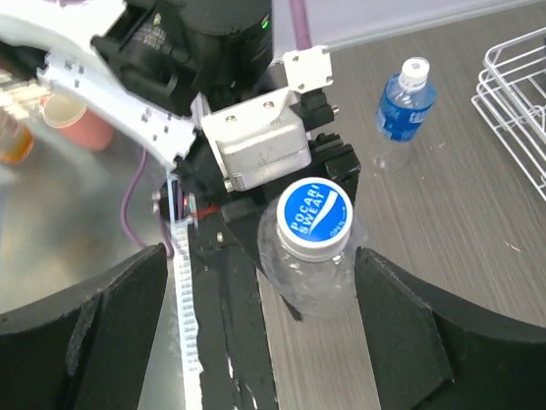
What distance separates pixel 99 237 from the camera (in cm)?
64.2

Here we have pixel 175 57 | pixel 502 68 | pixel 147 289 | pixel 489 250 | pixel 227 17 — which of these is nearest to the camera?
pixel 147 289

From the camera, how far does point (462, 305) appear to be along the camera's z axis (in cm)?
8.8

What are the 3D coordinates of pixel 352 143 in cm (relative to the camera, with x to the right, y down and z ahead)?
(13.2, -10.4, 64.7)

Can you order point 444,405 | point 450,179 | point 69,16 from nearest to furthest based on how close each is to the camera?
point 444,405
point 69,16
point 450,179

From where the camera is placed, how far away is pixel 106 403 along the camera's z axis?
3.59 inches

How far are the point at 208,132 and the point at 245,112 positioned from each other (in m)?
0.02

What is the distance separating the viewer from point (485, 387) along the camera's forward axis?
61 millimetres

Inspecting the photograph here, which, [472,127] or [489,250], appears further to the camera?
[472,127]

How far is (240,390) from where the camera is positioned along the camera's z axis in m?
0.53

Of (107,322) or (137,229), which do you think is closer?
(107,322)

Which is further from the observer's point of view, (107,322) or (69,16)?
(69,16)

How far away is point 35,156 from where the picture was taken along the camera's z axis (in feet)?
2.36

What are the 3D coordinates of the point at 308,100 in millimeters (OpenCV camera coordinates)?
(17, -50, 183)

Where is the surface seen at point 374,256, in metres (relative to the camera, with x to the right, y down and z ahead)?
(0.033, 0.017, 0.126)

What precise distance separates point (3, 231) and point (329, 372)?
0.60 meters

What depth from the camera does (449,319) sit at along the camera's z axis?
7.7 centimetres

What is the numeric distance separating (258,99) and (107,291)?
5.15 inches

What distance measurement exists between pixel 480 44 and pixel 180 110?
622mm

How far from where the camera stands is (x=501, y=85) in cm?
51.9

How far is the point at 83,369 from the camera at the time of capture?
79mm

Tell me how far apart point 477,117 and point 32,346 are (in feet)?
2.31

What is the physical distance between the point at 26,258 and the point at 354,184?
0.63 metres
